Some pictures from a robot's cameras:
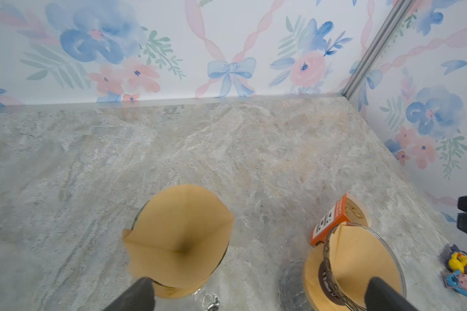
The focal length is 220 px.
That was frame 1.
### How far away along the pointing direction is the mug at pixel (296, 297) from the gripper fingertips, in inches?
~6.0 inches

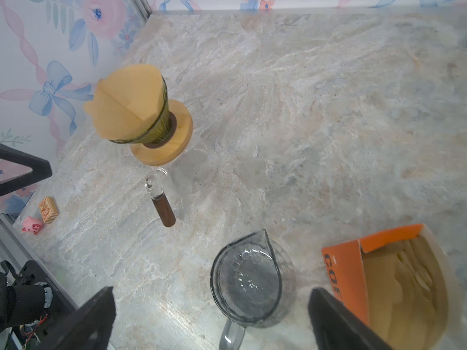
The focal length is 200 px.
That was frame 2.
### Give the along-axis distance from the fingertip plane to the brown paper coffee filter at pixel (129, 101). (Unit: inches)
~9.0 inches

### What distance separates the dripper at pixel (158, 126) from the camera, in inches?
~9.8 inches

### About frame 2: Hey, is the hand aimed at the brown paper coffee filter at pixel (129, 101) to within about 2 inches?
no

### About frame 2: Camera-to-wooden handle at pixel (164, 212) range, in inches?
~12.5 inches

